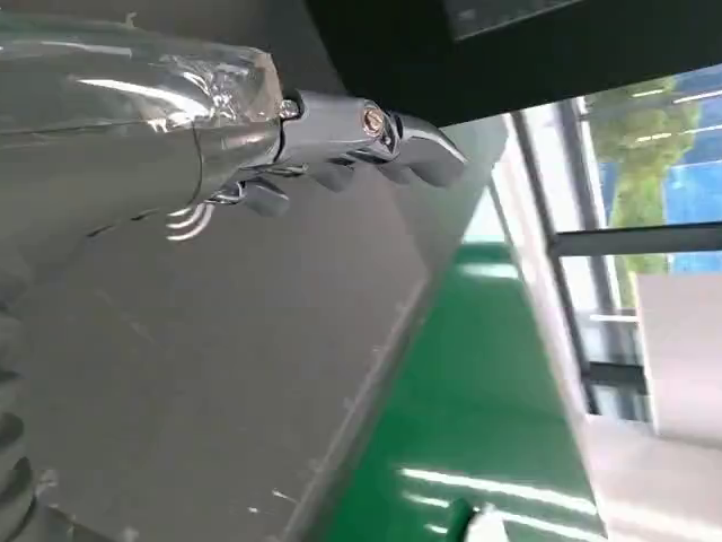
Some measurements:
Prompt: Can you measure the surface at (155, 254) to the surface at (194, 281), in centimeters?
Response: 2.7 cm

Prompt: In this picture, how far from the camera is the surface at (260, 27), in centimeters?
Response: 28.5 cm

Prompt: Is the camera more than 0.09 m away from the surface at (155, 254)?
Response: yep

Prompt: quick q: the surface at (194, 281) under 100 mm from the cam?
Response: nope

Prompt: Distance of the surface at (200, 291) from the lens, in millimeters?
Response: 248 mm

